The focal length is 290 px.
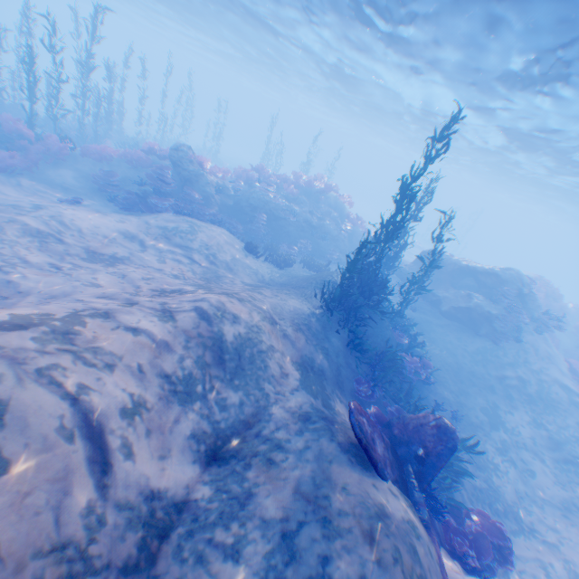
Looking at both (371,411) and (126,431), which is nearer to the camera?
(126,431)

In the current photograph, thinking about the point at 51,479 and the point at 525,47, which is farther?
the point at 525,47

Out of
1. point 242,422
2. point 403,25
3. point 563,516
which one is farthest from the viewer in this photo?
point 403,25

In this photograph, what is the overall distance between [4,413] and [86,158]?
17269 mm

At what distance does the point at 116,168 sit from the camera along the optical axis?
16.2 meters

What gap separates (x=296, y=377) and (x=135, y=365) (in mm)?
3539

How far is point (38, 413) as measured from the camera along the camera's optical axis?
3168mm

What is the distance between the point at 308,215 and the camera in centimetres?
2052

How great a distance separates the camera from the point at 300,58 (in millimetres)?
26750

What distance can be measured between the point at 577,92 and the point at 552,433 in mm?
15326

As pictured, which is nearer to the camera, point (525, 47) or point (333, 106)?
point (525, 47)

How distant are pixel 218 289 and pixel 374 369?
5.97 meters

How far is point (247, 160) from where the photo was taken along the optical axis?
52.9m

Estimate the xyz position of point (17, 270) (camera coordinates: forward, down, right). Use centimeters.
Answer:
(698, -45, -656)

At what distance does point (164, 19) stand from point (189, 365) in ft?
163

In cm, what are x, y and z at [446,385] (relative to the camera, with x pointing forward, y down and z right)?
(1334, 444, 723)

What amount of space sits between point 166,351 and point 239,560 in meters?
3.16

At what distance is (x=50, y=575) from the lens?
2.81m

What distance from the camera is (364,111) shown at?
37.8 meters

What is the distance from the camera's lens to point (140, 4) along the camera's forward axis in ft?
112

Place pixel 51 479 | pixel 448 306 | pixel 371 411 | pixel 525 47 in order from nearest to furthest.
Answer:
pixel 51 479, pixel 371 411, pixel 525 47, pixel 448 306

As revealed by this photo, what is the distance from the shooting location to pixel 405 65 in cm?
1811

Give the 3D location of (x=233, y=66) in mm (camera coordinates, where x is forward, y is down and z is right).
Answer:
(49031, -37769, -9423)
